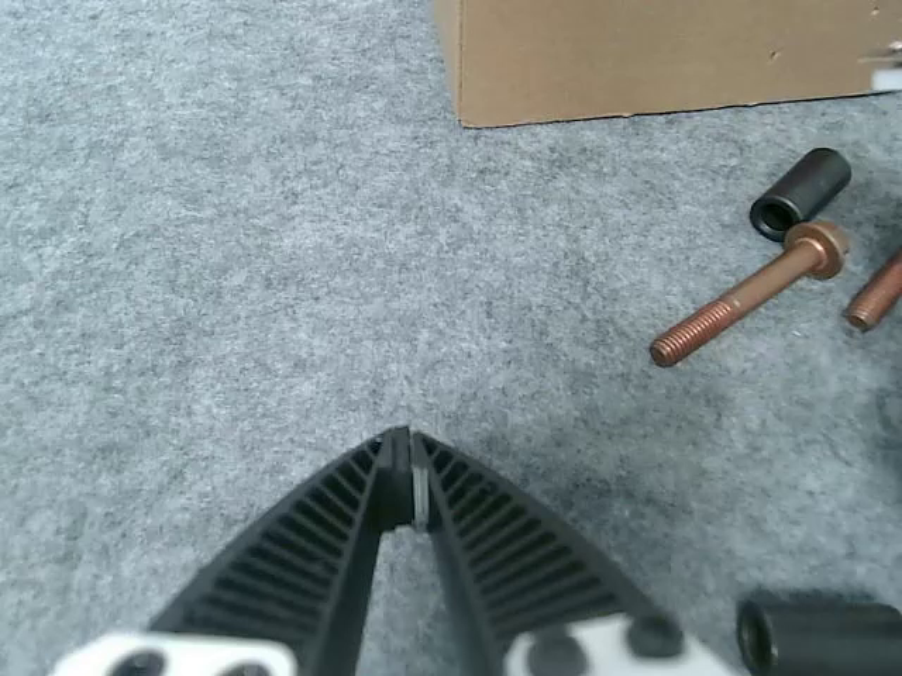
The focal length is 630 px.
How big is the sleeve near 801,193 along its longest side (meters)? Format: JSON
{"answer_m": 0.038}
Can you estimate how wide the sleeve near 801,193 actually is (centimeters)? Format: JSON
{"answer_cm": 1.7}
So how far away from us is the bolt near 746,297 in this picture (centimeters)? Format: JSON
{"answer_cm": 20.0}
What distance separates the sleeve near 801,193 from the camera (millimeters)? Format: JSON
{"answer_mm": 212}
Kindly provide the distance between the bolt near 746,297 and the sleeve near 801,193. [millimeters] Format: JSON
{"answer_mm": 45}
